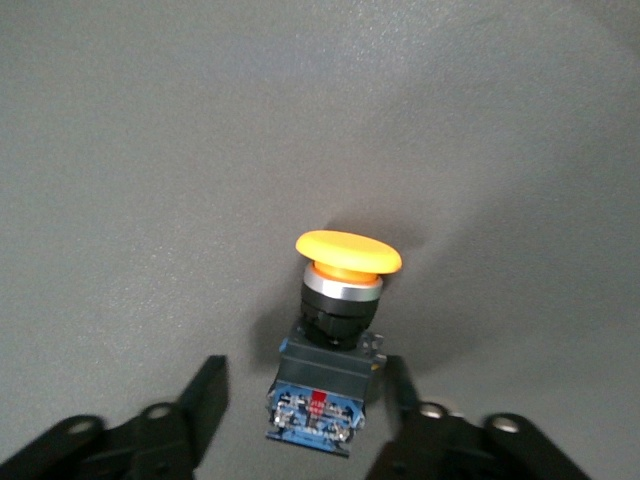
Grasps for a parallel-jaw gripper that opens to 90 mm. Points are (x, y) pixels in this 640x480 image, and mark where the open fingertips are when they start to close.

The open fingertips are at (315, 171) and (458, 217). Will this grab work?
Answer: No

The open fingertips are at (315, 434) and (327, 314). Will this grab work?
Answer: No

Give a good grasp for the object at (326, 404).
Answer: [[263, 317], [406, 345]]

